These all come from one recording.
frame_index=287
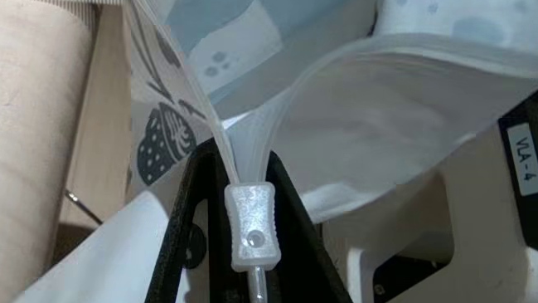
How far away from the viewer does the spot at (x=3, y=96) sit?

10.5 inches.

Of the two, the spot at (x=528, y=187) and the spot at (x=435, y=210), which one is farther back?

The spot at (x=435, y=210).

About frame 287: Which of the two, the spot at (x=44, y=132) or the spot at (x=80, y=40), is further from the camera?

The spot at (x=80, y=40).

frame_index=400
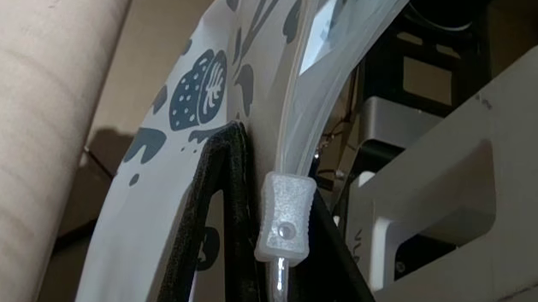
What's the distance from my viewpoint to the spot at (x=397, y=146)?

21.6 inches.

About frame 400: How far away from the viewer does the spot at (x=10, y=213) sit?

8.5 inches.

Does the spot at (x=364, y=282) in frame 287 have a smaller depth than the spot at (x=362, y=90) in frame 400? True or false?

True.

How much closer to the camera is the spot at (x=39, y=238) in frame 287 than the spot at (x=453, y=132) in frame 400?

5.5 inches.

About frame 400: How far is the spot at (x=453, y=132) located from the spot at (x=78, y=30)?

10.0 inches.

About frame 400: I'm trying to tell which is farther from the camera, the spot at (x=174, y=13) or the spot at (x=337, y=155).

The spot at (x=174, y=13).

